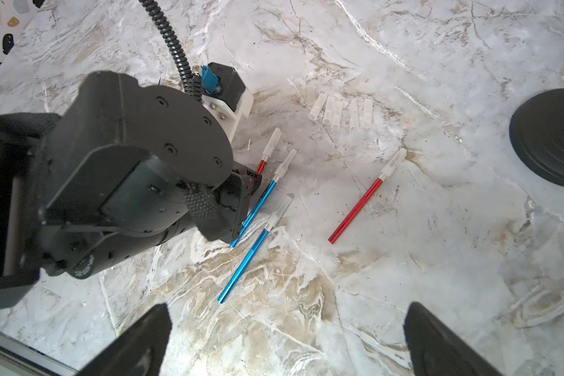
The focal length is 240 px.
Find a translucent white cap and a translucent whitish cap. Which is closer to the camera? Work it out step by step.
Translucent white cap: pixel (399, 157), depth ≈ 29.7 cm
Translucent whitish cap: pixel (272, 142), depth ≈ 34.3 cm
Depths: 29.7 < 34.3
Answer: translucent white cap
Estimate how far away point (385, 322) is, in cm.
25.3
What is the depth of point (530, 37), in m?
0.330
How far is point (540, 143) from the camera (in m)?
0.270
